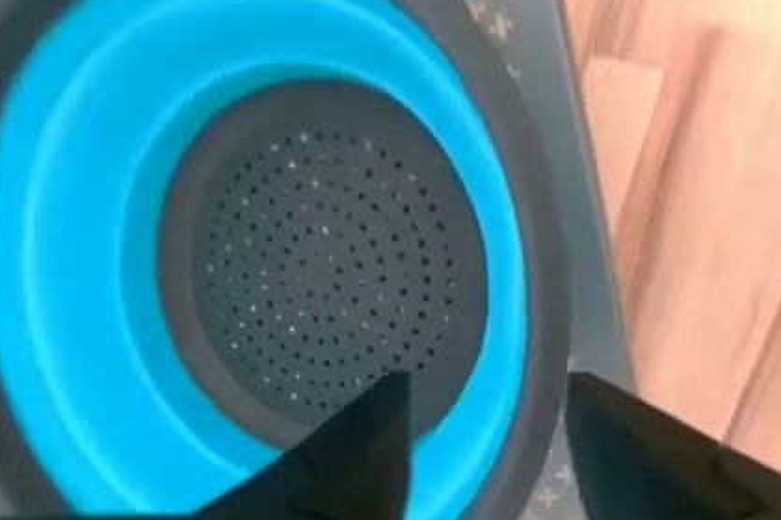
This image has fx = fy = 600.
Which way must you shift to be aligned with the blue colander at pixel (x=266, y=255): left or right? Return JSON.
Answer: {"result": "left"}
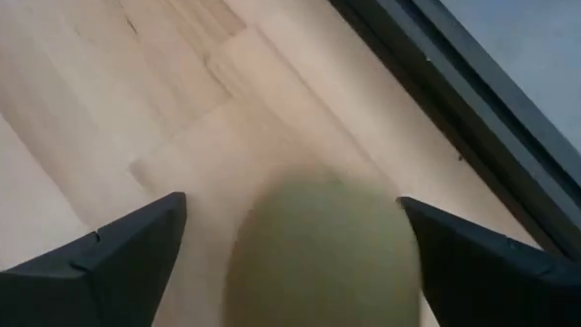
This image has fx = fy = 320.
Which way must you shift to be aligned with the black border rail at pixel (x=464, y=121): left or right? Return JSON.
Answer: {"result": "right"}
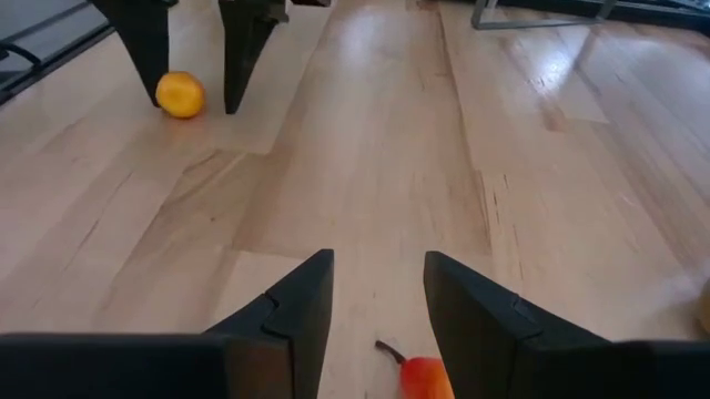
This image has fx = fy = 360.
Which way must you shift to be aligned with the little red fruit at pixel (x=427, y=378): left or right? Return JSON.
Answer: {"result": "right"}
